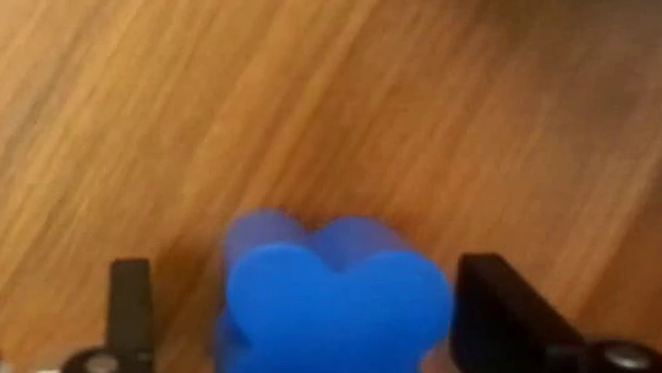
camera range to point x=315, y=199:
196 mm
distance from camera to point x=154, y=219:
190 mm
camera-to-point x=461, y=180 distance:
199 mm
